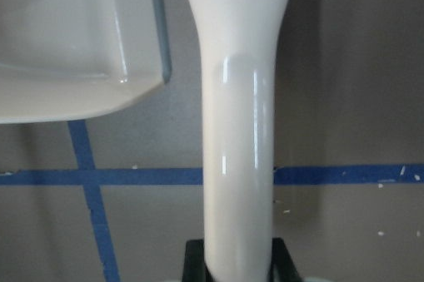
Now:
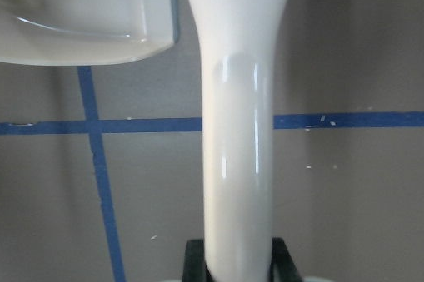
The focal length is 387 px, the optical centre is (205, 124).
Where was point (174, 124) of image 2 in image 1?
[195, 175]
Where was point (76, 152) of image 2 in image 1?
[68, 208]
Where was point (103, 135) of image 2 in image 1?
[102, 187]
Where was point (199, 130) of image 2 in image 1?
hidden
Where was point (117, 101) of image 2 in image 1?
[117, 146]
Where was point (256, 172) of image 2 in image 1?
moved
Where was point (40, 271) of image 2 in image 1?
out of view
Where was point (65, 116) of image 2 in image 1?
[52, 164]
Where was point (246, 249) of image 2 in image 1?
moved
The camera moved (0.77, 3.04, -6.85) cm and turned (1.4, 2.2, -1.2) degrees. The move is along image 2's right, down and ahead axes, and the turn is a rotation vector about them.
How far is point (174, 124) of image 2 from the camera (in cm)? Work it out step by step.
Same point in image 1: (195, 175)
Lens distortion: small
Without the rotation = (195, 175) rotated by (-1.4, -2.2, 1.2) degrees = (179, 184)
Parallax in y = 184 − 124 = 60 px
Pixels from centre = 184 − 124 = 60 px
Depth = (focal length × move down − pixels from centre × move ahead) / parallax = (387 × 3.04 − 60 × (-6.85)) / 60 = (1176.48 − (-411)) / 60 = 1587.48 / 60 = 26.5 cm
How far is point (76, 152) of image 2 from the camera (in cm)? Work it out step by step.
Same point in image 1: (68, 208)
Lens distortion: small
Without the rotation = (68, 208) rotated by (-1.4, -2.2, 1.2) degrees = (48, 216)
Parallax in y = 216 − 152 = 64 px
Pixels from centre = 216 − 124 = 92 px
Depth = (focal length × move down − pixels from centre × move ahead) / parallax = (387 × 3.04 − 92 × (-6.85)) / 64 = (1176.48 − (-630.2)) / 64 = 1806.68 / 64 = 28.2 cm
